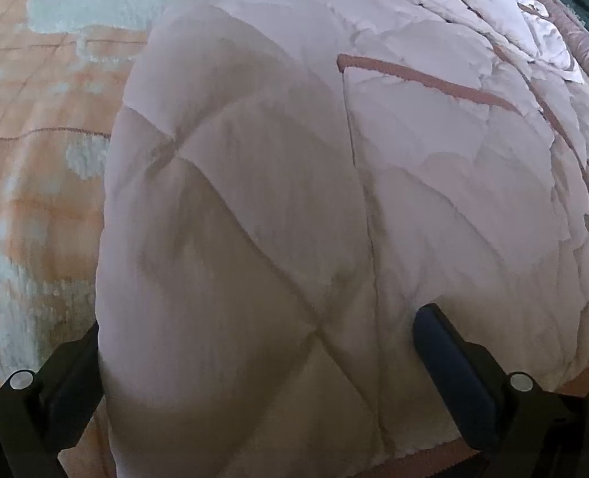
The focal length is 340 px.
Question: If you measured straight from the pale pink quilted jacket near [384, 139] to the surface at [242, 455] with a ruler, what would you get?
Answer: 12.3 cm

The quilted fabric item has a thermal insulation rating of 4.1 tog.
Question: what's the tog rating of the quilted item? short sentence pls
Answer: The quilted item is rated at 4.1 tog.

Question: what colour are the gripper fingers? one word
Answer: Black

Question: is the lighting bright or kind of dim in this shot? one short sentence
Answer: The lighting is kind of dim, with soft shadows in the fabric folds.

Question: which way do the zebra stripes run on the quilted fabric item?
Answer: It has no zebra stripes, it's a plain pale fabric with stitched quilting lines.

